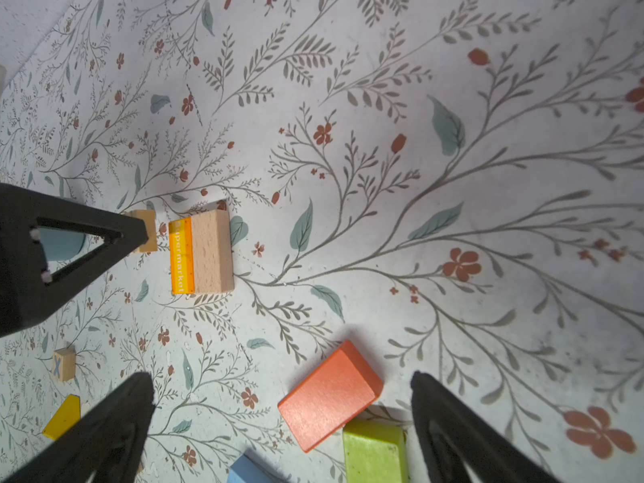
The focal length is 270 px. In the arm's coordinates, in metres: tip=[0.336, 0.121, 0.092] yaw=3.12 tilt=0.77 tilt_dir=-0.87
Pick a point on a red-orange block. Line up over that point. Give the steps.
Red-orange block: at (340, 389)
Where the gripper would land: (352, 335)
Gap right in the picture ≈ -0.003 m
Gap up in the picture ≈ -0.025 m
Picture right, in the arm's axes = (cos(yaw), sin(yaw)) = (cos(3.12), sin(3.12)) = (-1.000, 0.022)
Picture up, in the arm's axes = (-sin(yaw), cos(yaw)) = (-0.022, -1.000)
Move = gap right * picture right + gap up * picture up = -0.003 * (-1.000, 0.022) + (-0.025) * (-0.022, -1.000) = (0.004, 0.025) m
New position = tip + move = (0.336, 0.121) + (0.004, 0.025) = (0.340, 0.146) m
Length of the move = sqrt(0.004^2 + 0.025^2) = 0.025 m
Lined up to begin with (within 0.02 m)? 0.025 >= 0.02, so no
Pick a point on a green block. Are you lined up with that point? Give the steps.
Green block: at (375, 446)
Where the gripper would land: (352, 335)
Gap right in the picture ≈ 0.014 m
Gap up in the picture ≈ -0.049 m
Picture right, in the arm's axes = (cos(yaw), sin(yaw)) = (cos(3.12), sin(3.12)) = (-1.000, 0.022)
Picture up, in the arm's axes = (-sin(yaw), cos(yaw)) = (-0.022, -1.000)
Move = gap right * picture right + gap up * picture up = 0.014 * (-1.000, 0.022) + (-0.049) * (-0.022, -1.000) = (-0.013, 0.049) m
New position = tip + move = (0.336, 0.121) + (-0.013, 0.049) = (0.323, 0.170) m
Length of the move = sqrt((-0.013)^2 + 0.049^2) = 0.051 m
Lined up (within 0.02 m)? 0.051 >= 0.02, so no
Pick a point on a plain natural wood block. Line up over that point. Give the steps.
Plain natural wood block: at (64, 359)
Where the gripper would land: (352, 335)
Gap right in the picture ≈ -0.362 m
Gap up in the picture ≈ -0.073 m
Picture right, in the arm's axes = (cos(yaw), sin(yaw)) = (cos(3.12), sin(3.12)) = (-1.000, 0.022)
Picture up, in the arm's axes = (-sin(yaw), cos(yaw)) = (-0.022, -1.000)
Move = gap right * picture right + gap up * picture up = -0.362 * (-1.000, 0.022) + (-0.073) * (-0.022, -1.000) = (0.364, 0.065) m
New position = tip + move = (0.336, 0.121) + (0.364, 0.065) = (0.700, 0.186) m
Length of the move = sqrt(0.364^2 + 0.065^2) = 0.370 m
Lined up to begin with (within 0.02 m)? 0.370 >= 0.02, so no
